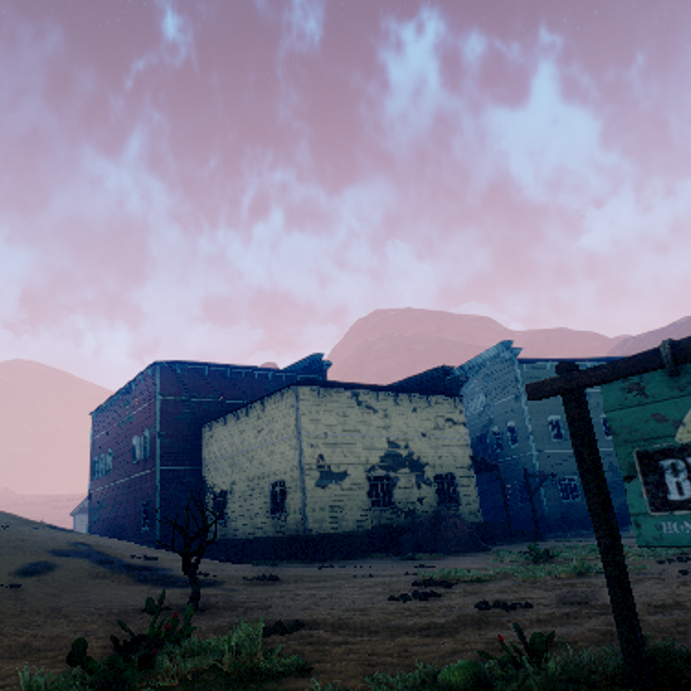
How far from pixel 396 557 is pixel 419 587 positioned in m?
11.9

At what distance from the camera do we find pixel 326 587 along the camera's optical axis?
12482 millimetres

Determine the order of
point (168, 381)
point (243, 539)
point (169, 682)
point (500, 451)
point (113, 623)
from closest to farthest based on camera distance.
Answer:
point (169, 682) → point (113, 623) → point (243, 539) → point (168, 381) → point (500, 451)

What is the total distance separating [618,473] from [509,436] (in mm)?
7068

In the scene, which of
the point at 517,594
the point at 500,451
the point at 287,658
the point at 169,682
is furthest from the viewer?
the point at 500,451

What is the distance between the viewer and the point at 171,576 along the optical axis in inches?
564

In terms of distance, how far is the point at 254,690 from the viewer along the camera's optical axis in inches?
184

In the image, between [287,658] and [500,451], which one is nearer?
[287,658]

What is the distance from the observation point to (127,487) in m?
36.1

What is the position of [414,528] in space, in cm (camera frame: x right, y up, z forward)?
(265, -749, 2464)

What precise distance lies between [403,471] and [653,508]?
2361 centimetres

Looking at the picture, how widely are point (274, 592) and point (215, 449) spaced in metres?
19.8

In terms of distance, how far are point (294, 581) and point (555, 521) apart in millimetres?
30048

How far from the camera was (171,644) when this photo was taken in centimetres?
660

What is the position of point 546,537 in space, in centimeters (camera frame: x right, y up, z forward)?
(1031, -1012, 3250)

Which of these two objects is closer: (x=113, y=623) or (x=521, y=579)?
(x=113, y=623)

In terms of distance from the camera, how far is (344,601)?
9.81m

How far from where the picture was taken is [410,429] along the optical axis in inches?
1118

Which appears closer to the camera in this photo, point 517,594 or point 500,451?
point 517,594

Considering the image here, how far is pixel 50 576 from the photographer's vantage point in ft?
43.4

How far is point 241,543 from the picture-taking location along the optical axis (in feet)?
91.5

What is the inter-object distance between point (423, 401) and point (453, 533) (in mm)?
7443

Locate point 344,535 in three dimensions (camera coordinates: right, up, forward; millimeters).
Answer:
(-186, -7826, 24423)
